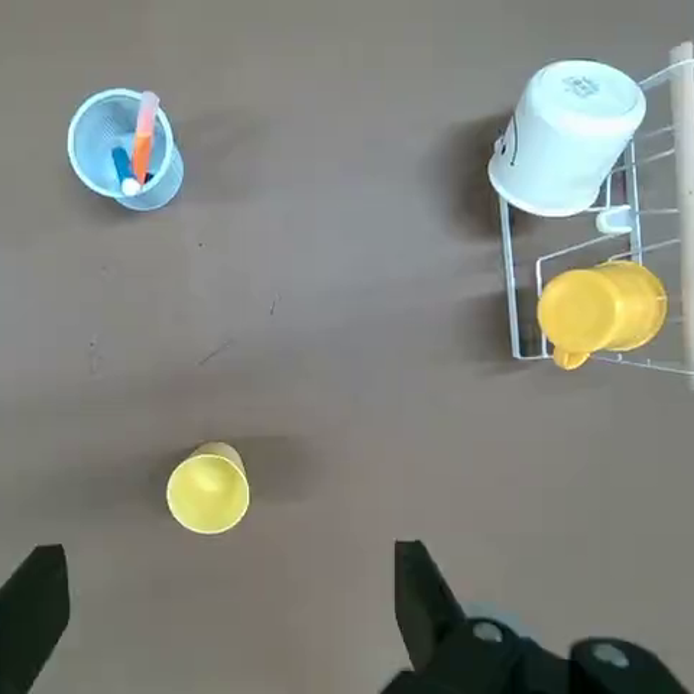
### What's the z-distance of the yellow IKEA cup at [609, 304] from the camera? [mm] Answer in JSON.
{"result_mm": 415}

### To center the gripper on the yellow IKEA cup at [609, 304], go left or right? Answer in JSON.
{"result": "right"}

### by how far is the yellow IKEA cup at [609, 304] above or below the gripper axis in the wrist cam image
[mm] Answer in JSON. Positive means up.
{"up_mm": 58}

